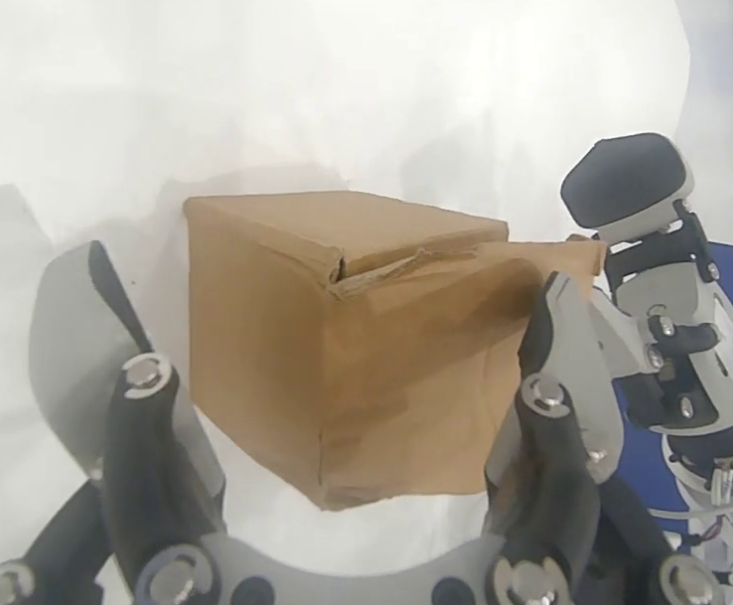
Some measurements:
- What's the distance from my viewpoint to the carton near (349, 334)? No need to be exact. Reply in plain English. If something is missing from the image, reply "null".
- The carton near (349, 334) is at a depth of 11 centimeters.
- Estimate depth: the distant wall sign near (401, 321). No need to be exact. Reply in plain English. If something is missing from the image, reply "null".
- null
